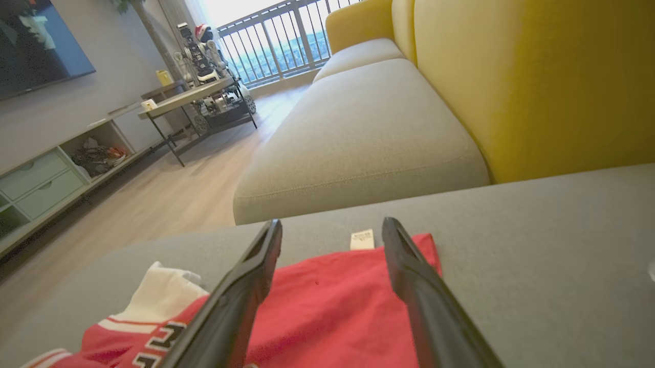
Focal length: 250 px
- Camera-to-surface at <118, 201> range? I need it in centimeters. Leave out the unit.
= 183
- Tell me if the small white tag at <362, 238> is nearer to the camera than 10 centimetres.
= no
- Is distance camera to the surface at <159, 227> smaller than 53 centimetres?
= no
